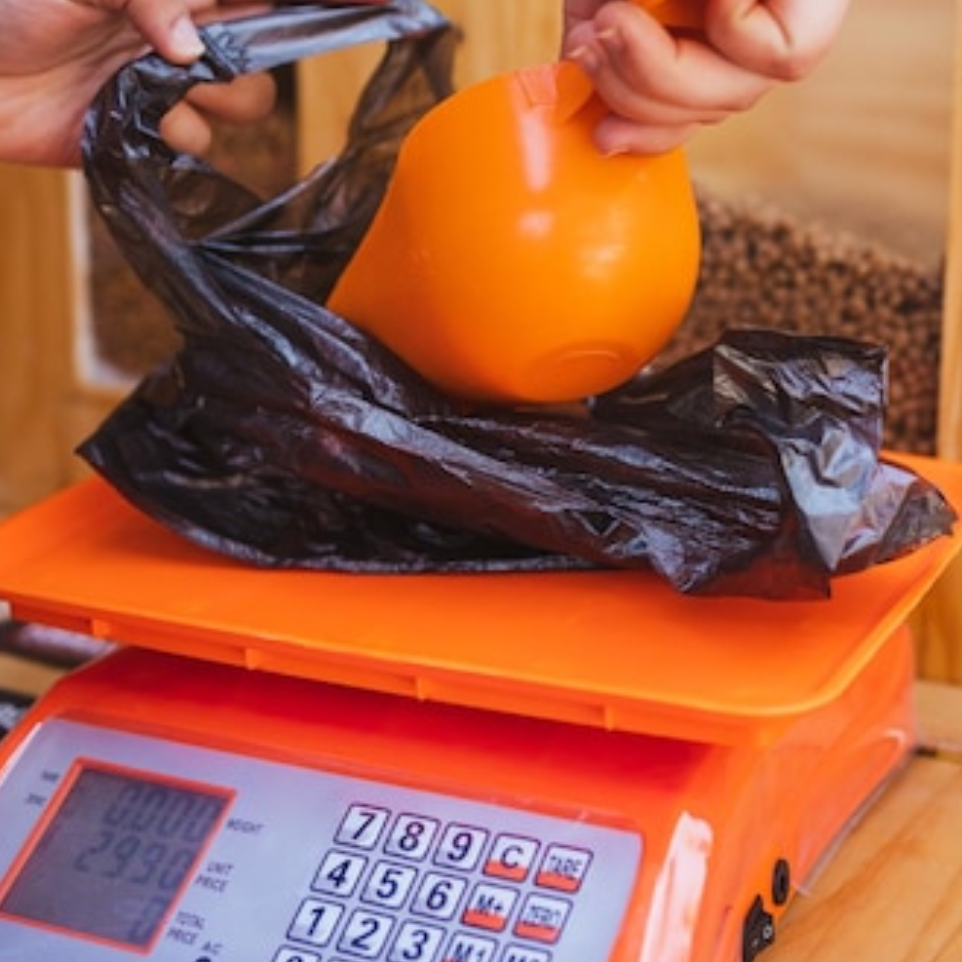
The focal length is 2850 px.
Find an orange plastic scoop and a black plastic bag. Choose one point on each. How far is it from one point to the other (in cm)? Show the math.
Orange plastic scoop: pixel (557, 206), depth: about 90.3 cm
Black plastic bag: pixel (419, 451), depth: about 94.1 cm
Gap in the image plane: about 9.1 cm
Depth gap = 94.1 - 90.3 = 3.8 cm
Straight-line distance = sqrt(gap in the image plane^2 + depth gap^2) = sqrt(9.1^2 + 3.8^2) = 9.9 cm
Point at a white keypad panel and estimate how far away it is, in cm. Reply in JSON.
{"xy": [290, 907], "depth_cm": 88.3}
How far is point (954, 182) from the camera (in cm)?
108.0
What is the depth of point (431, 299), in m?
0.935
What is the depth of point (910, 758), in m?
1.067
